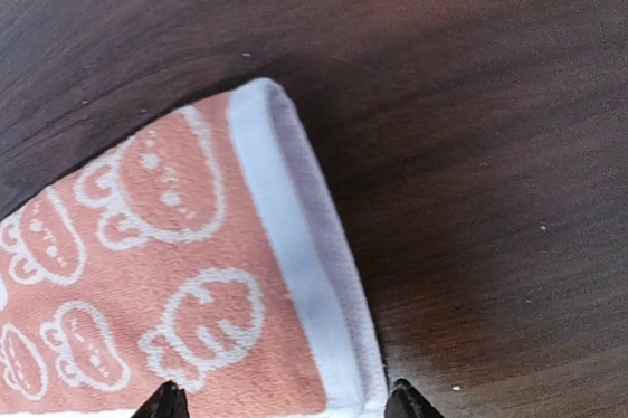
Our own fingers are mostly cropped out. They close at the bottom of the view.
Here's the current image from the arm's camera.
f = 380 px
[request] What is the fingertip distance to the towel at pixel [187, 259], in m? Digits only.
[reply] 0.057
